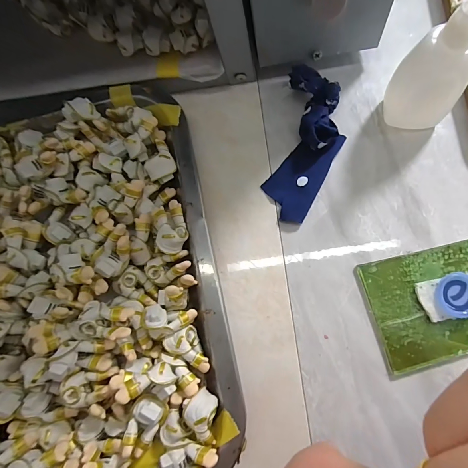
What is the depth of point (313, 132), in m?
0.200
